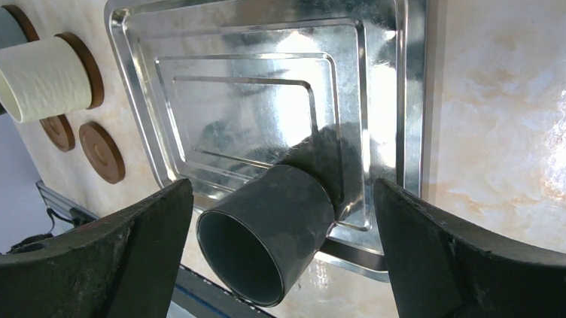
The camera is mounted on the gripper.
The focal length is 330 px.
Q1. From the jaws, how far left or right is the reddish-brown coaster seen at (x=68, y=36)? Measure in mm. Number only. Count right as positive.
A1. -296

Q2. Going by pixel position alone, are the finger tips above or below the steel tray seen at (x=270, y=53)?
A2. below

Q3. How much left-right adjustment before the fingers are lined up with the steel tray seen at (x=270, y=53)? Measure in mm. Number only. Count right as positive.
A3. -13

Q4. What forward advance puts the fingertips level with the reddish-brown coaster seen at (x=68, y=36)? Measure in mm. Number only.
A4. 308

